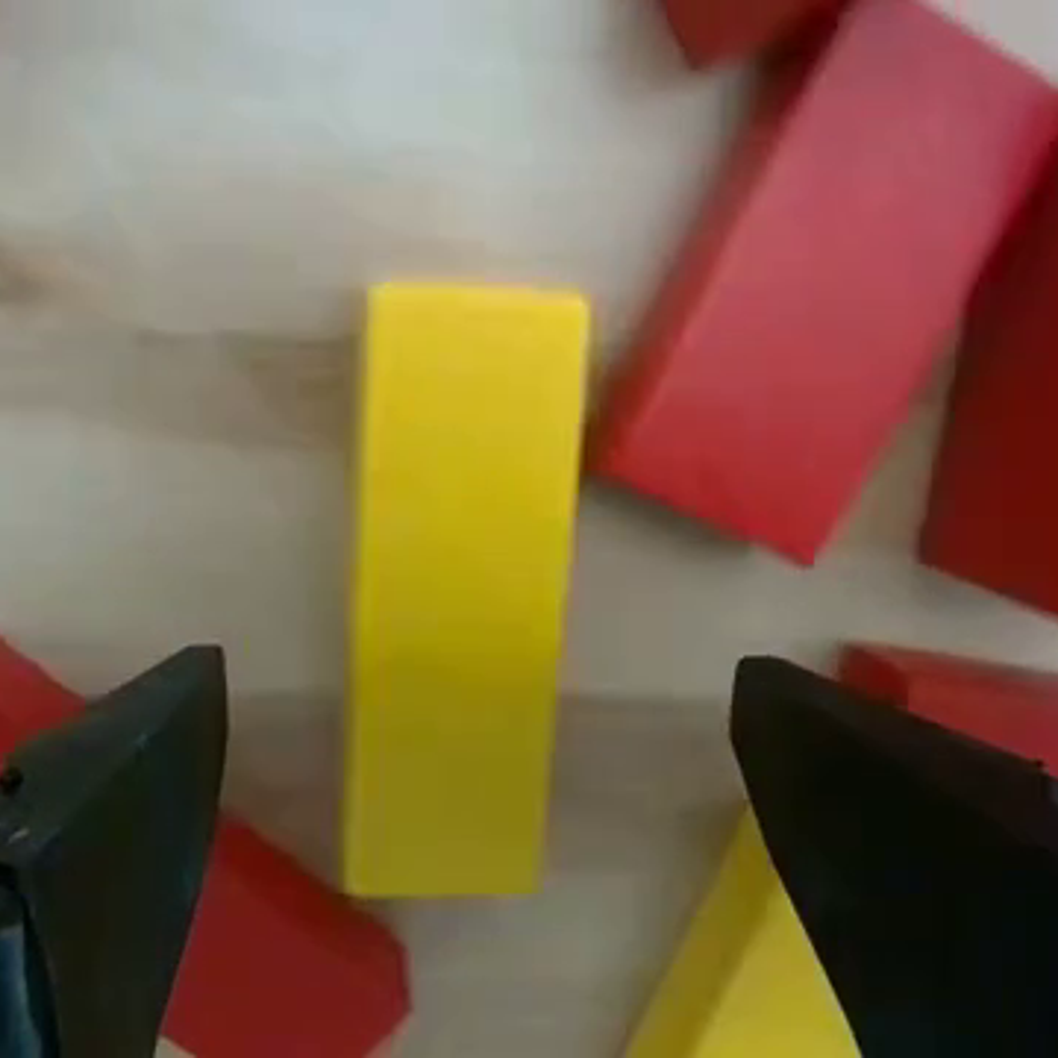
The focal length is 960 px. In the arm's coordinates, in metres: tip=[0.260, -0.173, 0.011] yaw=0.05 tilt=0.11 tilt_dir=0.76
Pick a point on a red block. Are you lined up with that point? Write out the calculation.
Red block: pixel (821, 310)
Going straight down, the gripper lands at: (481, 691)
Gap right in the picture: about 0.038 m
Gap up in the picture: about 0.044 m
Picture right, in the arm's axes = (cos(yaw), sin(yaw)) = (cos(0.05), sin(0.05)) = (0.999, 0.050)
Picture up, in the arm's axes = (-sin(yaw), cos(yaw)) = (-0.050, 0.999)
Move = gap right * picture right + gap up * picture up = 0.038 * (0.999, 0.050) + 0.044 * (-0.050, 0.999) = (0.036, 0.046) m
New position = tip + move = (0.260, -0.173) + (0.036, 0.046) = (0.296, -0.127) m
Length of the move = sqrt(0.036^2 + 0.046^2) = 0.058 m
Lined up (within 0.02 m)? 0.058 >= 0.02, so no
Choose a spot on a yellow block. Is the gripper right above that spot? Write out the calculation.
Yellow block: pixel (465, 574)
Going straight down, the gripper lands at: (481, 691)
Gap right in the picture: about -0.001 m
Gap up in the picture: about 0.015 m
Picture right, in the arm's axes = (cos(yaw), sin(yaw)) = (cos(0.05), sin(0.05)) = (0.999, 0.050)
Picture up, in the arm's axes = (-sin(yaw), cos(yaw)) = (-0.050, 0.999)
Move = gap right * picture right + gap up * picture up = -0.001 * (0.999, 0.050) + 0.015 * (-0.050, 0.999) = (-0.002, 0.015) m
New position = tip + move = (0.260, -0.173) + (-0.002, 0.015) = (0.258, -0.158) m
Length of the move = sqrt((-0.002)^2 + 0.015^2) = 0.015 m
Lined up (within 0.02 m)? 0.015 < 0.02, so yes
